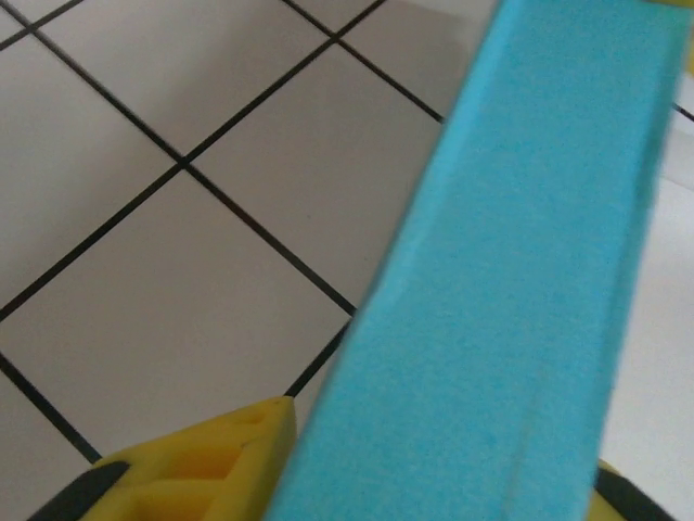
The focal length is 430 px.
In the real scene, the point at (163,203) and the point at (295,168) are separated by 5.8 cm, point to point.
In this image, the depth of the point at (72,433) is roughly 14.9 cm.
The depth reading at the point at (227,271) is 17.3 cm.
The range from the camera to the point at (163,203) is 17.9 cm.
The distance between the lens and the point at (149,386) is 15.7 cm.
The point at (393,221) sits 18.8 cm from the camera.
